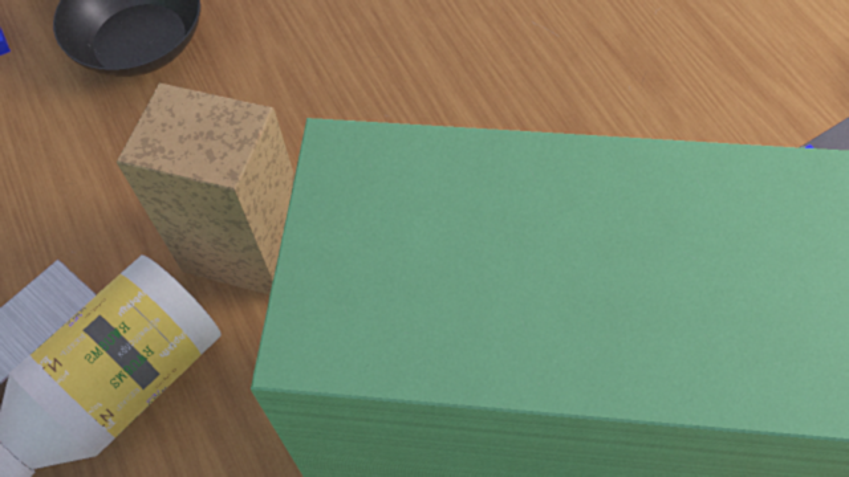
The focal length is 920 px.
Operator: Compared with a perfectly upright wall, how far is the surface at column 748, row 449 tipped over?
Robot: Around 0 degrees
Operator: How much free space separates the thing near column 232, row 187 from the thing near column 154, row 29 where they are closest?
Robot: Around 3.9 inches
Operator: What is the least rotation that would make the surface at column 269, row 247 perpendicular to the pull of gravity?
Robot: Around 90 degrees
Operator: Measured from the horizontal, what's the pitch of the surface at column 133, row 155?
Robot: Around 0 degrees
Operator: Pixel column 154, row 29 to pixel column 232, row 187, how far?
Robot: Around 10.0 inches
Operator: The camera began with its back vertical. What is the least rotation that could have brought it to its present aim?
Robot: Around 61 degrees
